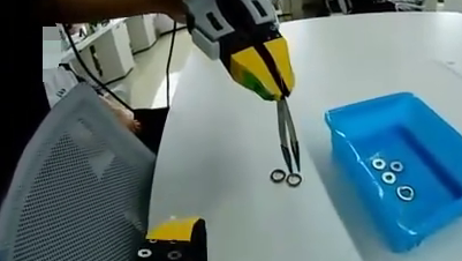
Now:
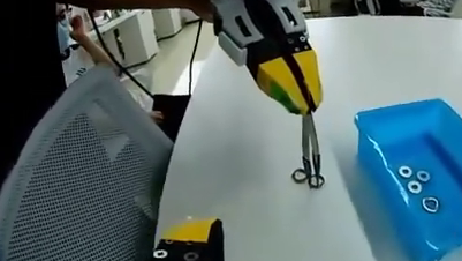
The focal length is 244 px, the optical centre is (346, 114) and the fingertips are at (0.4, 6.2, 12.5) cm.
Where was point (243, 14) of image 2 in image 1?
[214, 10]
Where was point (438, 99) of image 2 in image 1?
[407, 92]
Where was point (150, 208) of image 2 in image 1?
[140, 224]
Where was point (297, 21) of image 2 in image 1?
[267, 12]
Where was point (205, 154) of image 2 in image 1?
[187, 165]
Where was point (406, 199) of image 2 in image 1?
[380, 189]
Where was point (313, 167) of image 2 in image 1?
[292, 155]
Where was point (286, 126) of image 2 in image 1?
[261, 130]
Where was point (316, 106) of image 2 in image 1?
[289, 92]
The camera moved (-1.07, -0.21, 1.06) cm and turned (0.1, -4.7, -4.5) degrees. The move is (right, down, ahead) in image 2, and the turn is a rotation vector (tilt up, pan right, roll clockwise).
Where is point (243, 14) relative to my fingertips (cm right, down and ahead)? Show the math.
Match in image 1: (214, 10)
Lens distortion: too large to triangulate
Depth: about 18.3 cm
Right of the camera: about -8.8 cm
Down from the camera: about -8.6 cm
From the fingertips = (right, down, depth) - fingertips = (-8.8, -8.6, 18.3) - (0.4, 6.2, 12.5) = (-9.2, -14.8, 5.8) cm
Between the fingers? no
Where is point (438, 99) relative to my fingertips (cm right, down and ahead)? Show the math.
Match in image 1: (407, 92)
Lens distortion: small
With the camera's turn undone = (407, 92) rotated by (-0.1, 4.7, 4.5) degrees = (430, 98)
Shift in x = 430 - 438 = -8 px, too small to triangulate
Depth: about 29.3 cm
Right of the camera: about 11.6 cm
Down from the camera: about -1.9 cm
From the fingertips = (right, down, depth) - fingertips = (11.6, -1.9, 29.3) - (0.4, 6.2, 12.5) = (11.2, -8.1, 16.8) cm
Between the fingers? no
